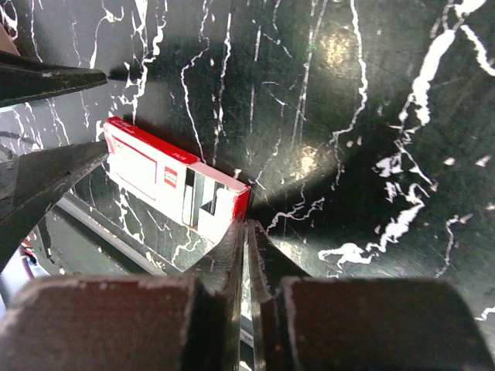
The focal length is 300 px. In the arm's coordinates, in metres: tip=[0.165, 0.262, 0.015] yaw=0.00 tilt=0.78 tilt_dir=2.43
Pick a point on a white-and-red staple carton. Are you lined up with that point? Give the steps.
White-and-red staple carton: at (199, 197)
Where the gripper would land if lowered vertically: (252, 224)
Error right in the image ~ -0.026 m
Error up in the image ~ 0.012 m
Image right, in the arm's axes = (cos(yaw), sin(yaw)) = (cos(0.00), sin(0.00)) = (1.000, 0.000)
Image up, in the arm's axes = (-sin(yaw), cos(yaw)) = (0.000, 1.000)
Move = error right * image right + error up * image up = -0.026 * (1.000, 0.000) + 0.012 * (0.000, 1.000) = (-0.026, 0.012) m
Target = tip + move = (0.165, 0.262) + (-0.026, 0.012) = (0.139, 0.274) m
Distance to move = sqrt((-0.026)**2 + 0.012**2) = 0.029 m
Lined up (within 0.02 m)? 0.029 >= 0.02, so no
